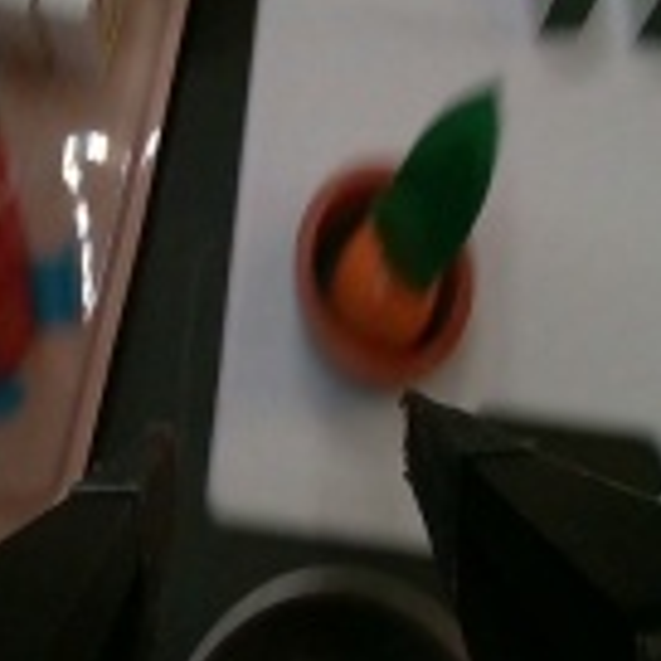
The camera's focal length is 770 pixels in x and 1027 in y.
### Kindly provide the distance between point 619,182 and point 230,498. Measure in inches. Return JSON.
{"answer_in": 7.1}

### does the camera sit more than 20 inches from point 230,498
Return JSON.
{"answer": false}

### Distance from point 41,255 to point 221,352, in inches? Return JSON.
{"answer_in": 2.9}

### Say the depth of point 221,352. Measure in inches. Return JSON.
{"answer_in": 11.1}

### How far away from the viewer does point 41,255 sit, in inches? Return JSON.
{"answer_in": 11.0}

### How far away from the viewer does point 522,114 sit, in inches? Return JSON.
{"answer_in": 12.4}

